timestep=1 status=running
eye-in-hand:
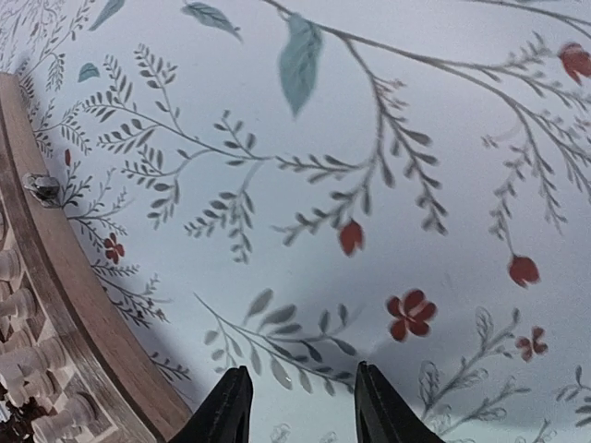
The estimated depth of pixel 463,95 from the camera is 0.082 m.
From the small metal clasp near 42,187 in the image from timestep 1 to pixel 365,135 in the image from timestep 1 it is 0.164 m.
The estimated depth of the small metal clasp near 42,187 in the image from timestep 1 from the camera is 0.131 m.
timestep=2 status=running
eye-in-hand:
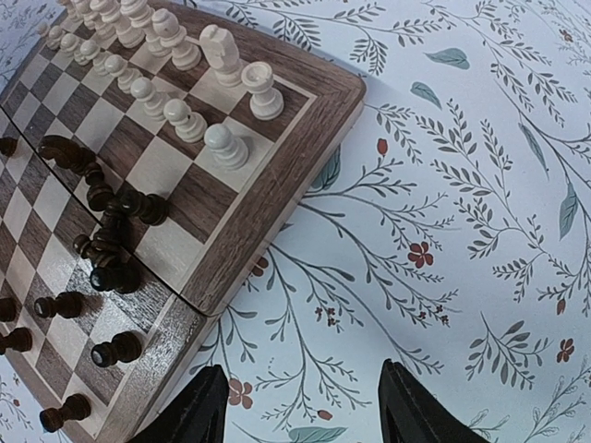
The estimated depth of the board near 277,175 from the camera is 0.146 m.
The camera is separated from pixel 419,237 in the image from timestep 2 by 0.161 m.
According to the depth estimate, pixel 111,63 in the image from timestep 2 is 0.138 m from the camera.
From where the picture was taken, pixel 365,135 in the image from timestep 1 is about 0.093 m away.
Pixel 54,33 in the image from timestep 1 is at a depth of 0.149 m.
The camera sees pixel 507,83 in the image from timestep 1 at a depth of 0.077 m.
